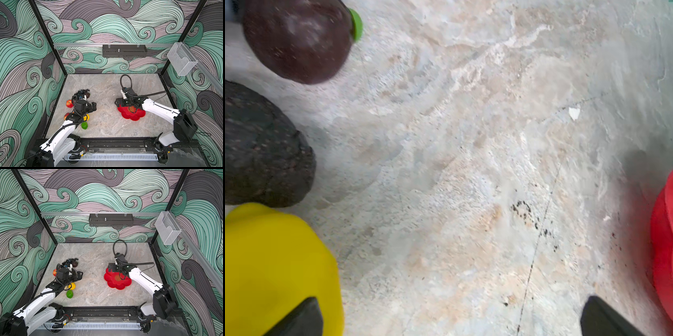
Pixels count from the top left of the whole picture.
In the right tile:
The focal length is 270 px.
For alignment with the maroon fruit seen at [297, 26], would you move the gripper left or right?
Left
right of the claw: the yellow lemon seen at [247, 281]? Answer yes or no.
No
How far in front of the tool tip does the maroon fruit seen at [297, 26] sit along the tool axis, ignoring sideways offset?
0.10 meters
